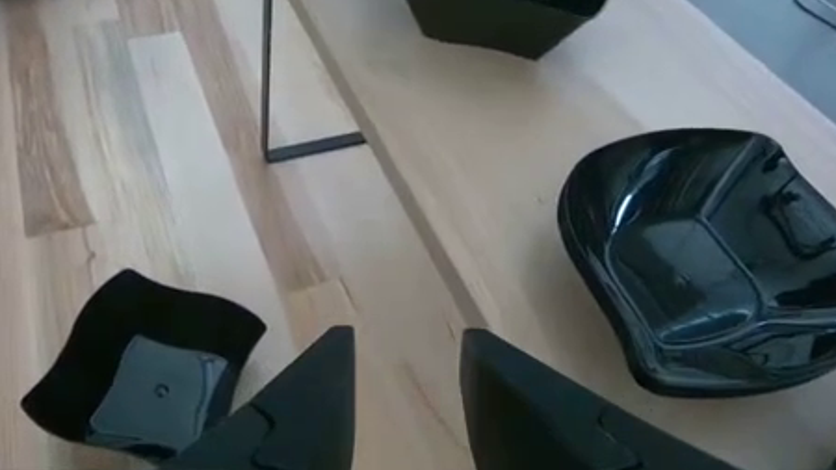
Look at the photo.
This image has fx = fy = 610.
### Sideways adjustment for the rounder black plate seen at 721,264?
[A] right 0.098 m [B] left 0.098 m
[A]

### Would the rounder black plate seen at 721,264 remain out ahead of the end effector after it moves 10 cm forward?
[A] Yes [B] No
[B]

